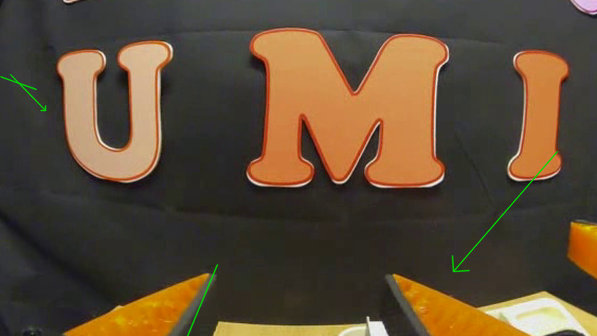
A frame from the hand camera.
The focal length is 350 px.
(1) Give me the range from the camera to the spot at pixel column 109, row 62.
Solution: 530mm or so.
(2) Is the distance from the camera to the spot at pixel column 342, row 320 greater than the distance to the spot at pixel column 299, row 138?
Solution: Yes.
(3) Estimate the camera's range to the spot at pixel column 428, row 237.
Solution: Roughly 574mm from the viewpoint.
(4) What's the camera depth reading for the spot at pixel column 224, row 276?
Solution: The spot at pixel column 224, row 276 sits about 597mm away.
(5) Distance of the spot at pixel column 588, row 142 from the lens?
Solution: Looks like 512mm.
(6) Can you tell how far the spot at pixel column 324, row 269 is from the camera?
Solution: Approximately 589mm.
